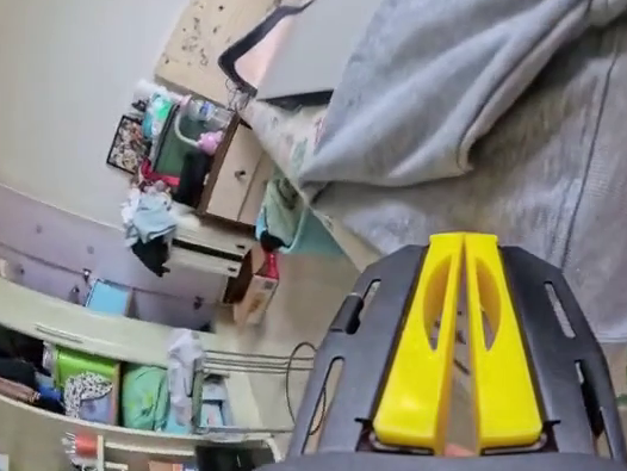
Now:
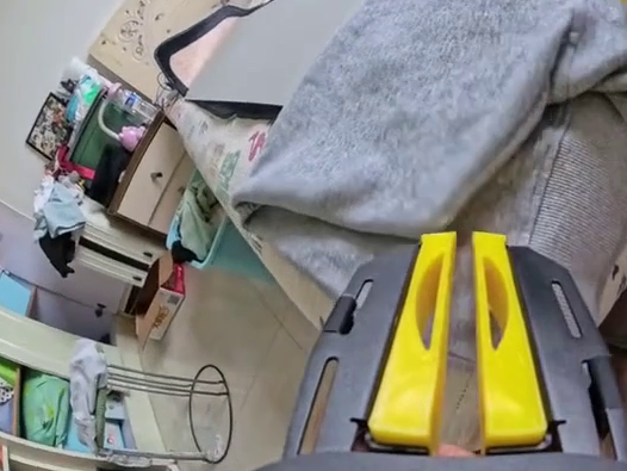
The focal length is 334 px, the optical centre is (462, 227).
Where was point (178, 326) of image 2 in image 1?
[274, 309]
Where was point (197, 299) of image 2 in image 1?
[290, 283]
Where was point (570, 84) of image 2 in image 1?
[609, 3]
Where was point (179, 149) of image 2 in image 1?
[257, 147]
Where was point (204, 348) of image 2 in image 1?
[299, 327]
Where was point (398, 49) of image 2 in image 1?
[434, 8]
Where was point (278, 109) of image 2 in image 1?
[332, 91]
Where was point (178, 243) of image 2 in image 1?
[266, 233]
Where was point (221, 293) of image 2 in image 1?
[312, 275]
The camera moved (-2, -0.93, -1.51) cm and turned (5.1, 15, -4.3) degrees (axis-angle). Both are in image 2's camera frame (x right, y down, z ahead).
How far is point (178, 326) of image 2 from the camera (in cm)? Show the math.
Same point in image 1: (274, 309)
Lens distortion: too large to triangulate
Depth by eye ~ 129.3 cm
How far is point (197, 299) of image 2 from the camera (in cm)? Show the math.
Same point in image 1: (290, 283)
Lens distortion: too large to triangulate
Depth by eye ~ 127.6 cm
